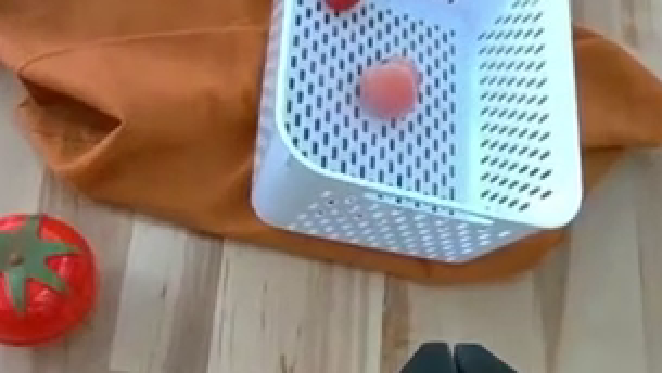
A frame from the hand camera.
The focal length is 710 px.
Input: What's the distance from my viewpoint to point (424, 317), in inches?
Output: Maybe 15.0 inches.
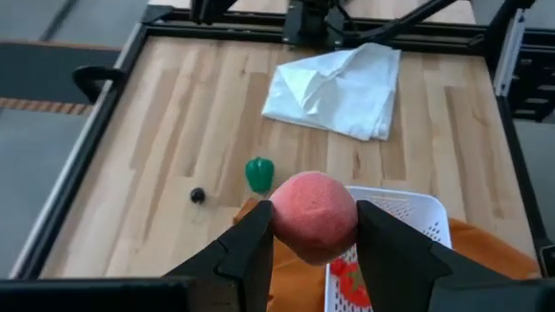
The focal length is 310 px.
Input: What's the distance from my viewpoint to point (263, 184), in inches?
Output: Maybe 19.2 inches.
